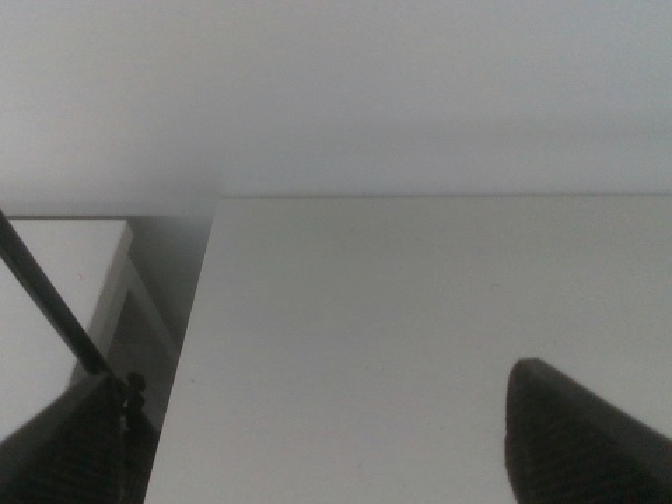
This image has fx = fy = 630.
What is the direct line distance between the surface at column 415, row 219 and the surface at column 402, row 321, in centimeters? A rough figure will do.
12
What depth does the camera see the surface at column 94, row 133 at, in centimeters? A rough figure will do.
63
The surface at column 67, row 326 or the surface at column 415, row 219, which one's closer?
surface at column 67, row 326
